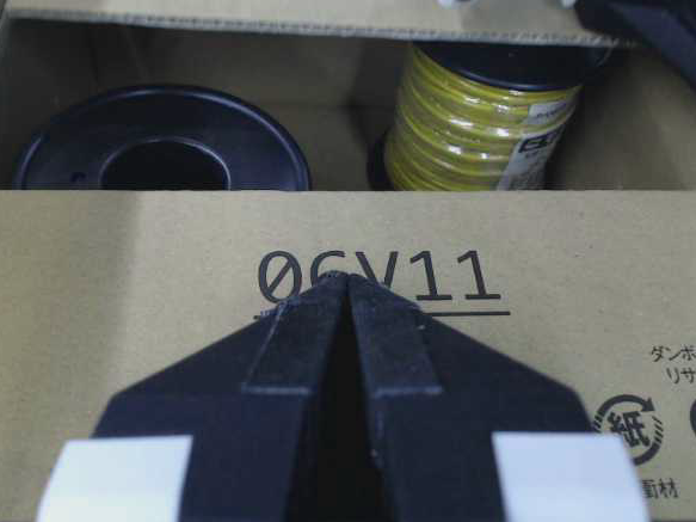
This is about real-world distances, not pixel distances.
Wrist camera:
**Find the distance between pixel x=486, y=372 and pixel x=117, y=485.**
Around 0.049 meters, point to point.

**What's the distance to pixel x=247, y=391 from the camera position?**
The camera is 0.098 meters from pixel x=247, y=391.

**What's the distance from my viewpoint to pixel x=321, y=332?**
0.124 meters from the camera.

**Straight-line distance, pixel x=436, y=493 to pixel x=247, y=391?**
About 0.030 meters.

